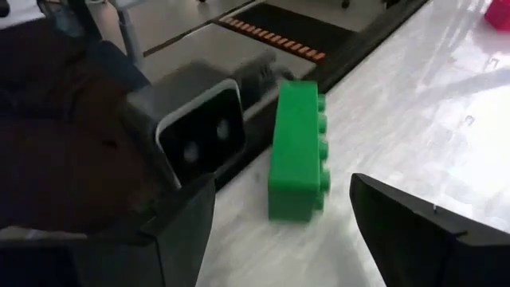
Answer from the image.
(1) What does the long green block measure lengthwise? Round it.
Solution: 7 centimeters
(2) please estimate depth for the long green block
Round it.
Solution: 11 centimeters
